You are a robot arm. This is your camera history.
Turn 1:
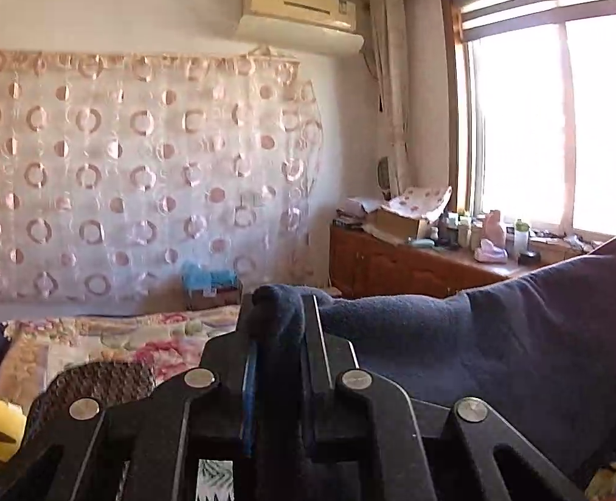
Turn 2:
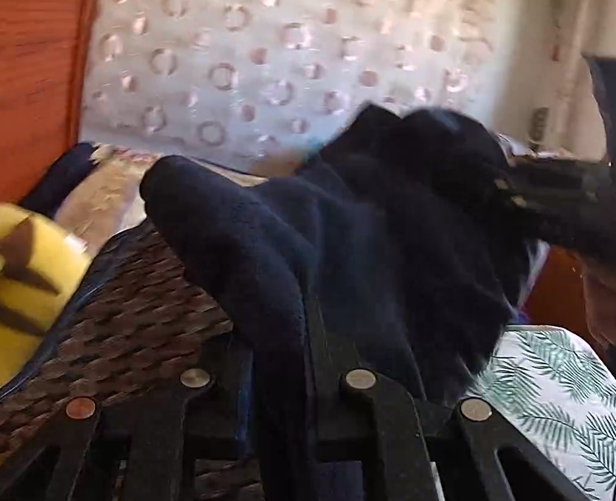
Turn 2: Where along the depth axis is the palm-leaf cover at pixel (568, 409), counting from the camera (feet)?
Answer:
1.0 ft
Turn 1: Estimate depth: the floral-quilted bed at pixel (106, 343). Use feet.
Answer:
3.8 ft
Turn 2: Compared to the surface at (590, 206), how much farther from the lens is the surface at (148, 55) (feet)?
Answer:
4.7 ft
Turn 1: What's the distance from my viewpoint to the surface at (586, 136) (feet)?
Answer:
4.6 ft
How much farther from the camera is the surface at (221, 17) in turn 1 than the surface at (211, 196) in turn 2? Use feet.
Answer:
5.9 ft
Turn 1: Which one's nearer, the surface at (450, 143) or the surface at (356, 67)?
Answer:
The surface at (450, 143)
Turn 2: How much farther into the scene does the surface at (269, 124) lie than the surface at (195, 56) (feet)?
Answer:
0.8 ft
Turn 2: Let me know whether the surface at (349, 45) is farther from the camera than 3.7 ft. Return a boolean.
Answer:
True
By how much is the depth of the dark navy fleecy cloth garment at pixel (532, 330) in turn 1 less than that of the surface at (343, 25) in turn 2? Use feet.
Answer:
4.8 ft
